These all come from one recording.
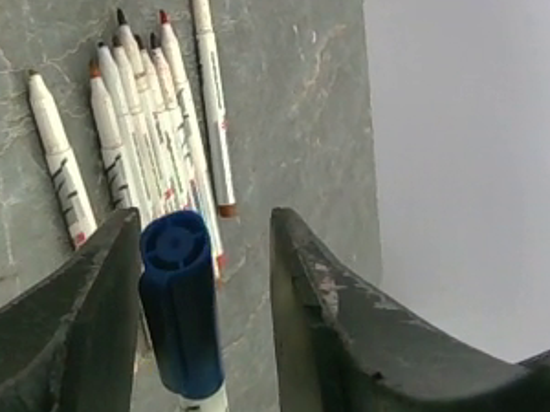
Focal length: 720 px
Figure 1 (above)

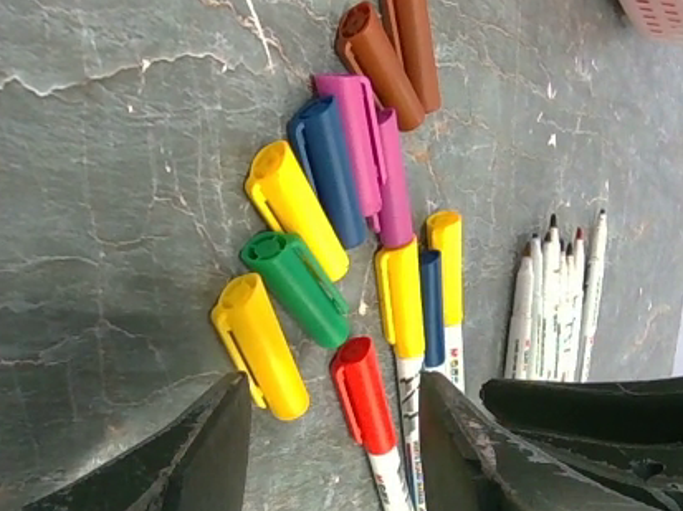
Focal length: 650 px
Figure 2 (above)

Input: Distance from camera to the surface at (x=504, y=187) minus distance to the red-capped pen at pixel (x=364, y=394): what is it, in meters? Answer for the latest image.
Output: 0.095
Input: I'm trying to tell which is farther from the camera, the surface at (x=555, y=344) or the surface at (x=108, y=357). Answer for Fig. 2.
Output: surface at (x=555, y=344)
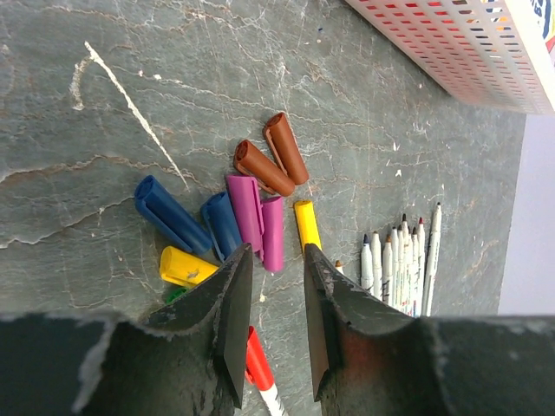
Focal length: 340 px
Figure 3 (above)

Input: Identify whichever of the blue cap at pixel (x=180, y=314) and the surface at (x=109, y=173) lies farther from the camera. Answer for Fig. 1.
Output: surface at (x=109, y=173)
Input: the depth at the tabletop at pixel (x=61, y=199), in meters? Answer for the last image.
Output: 0.121
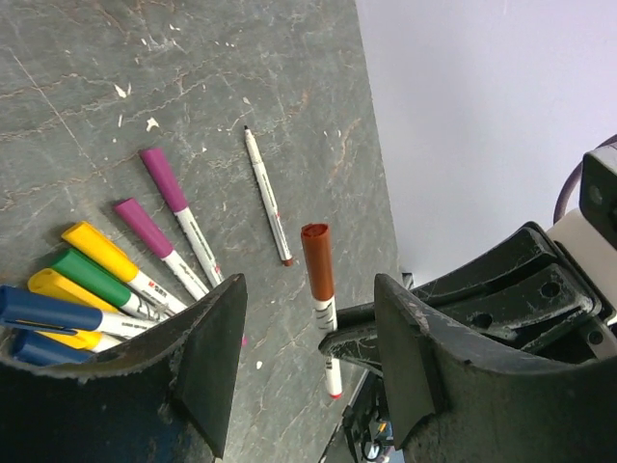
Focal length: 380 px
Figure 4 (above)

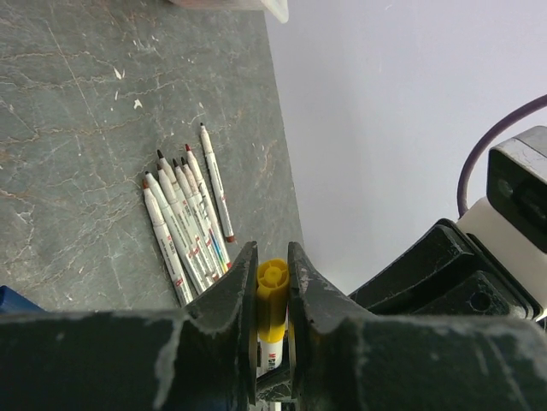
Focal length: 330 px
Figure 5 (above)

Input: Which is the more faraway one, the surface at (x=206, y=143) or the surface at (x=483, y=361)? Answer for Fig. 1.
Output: surface at (x=206, y=143)
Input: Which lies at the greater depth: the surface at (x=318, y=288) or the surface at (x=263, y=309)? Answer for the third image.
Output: surface at (x=263, y=309)
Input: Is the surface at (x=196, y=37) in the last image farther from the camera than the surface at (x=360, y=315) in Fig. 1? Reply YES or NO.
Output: YES
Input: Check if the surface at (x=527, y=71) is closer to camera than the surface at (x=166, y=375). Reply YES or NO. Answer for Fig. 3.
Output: NO
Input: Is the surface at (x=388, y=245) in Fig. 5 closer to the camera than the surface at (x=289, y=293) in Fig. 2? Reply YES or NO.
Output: NO
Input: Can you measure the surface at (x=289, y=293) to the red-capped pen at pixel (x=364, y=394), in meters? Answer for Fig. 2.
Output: 0.050
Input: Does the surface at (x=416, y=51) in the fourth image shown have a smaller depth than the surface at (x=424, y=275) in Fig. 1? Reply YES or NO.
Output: YES
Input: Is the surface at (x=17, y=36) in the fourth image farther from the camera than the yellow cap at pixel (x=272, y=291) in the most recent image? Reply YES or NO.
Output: YES
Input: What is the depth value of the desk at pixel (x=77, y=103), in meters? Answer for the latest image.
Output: 0.201
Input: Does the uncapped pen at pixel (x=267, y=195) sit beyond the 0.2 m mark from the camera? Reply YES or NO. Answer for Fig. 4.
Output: YES
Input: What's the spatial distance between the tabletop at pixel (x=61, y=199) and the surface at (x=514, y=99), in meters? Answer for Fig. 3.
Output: 0.349
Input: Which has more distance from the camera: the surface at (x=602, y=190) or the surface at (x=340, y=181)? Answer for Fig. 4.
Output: surface at (x=340, y=181)
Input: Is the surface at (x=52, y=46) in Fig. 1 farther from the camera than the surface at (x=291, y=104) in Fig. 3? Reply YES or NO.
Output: YES
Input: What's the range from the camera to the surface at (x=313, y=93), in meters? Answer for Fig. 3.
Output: 0.212
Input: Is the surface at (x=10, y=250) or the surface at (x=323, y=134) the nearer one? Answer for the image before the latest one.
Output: surface at (x=10, y=250)
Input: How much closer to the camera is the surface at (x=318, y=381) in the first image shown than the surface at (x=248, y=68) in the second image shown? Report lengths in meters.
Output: 0.087
